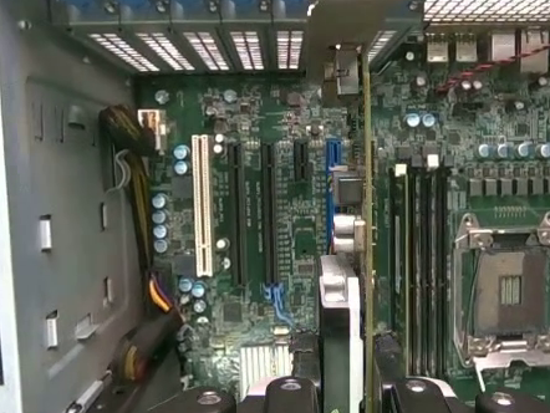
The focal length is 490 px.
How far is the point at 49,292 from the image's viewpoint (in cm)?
19.7

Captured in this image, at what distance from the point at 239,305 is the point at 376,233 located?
99 millimetres

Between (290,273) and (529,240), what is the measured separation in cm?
15.8

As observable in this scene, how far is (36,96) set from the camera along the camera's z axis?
191 millimetres

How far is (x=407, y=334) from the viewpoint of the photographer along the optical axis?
31.1 cm

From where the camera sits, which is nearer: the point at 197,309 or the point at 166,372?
the point at 166,372

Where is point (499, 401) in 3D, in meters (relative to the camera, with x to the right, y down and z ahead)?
(0.046, 0.040, 0.097)

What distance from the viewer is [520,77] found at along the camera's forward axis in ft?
0.991

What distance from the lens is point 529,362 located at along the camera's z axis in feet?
0.995

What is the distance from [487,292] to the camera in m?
0.311

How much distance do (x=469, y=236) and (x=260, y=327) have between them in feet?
0.482

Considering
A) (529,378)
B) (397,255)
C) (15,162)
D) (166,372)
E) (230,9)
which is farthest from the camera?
(529,378)

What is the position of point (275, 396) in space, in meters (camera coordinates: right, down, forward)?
(0.000, 0.041, 0.106)

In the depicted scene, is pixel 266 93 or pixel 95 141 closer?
pixel 95 141

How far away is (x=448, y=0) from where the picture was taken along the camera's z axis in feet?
0.740

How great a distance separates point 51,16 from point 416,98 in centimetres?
20.7

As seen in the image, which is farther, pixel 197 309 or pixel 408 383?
pixel 197 309

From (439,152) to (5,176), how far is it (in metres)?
0.238

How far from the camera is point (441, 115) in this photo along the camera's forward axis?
0.305 metres

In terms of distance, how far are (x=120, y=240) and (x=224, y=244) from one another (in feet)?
0.200

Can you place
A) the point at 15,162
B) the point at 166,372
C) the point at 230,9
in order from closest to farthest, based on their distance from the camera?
1. the point at 15,162
2. the point at 230,9
3. the point at 166,372

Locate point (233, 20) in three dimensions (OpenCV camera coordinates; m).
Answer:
(-0.017, -0.075, 0.199)

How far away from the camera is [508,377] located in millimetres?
318
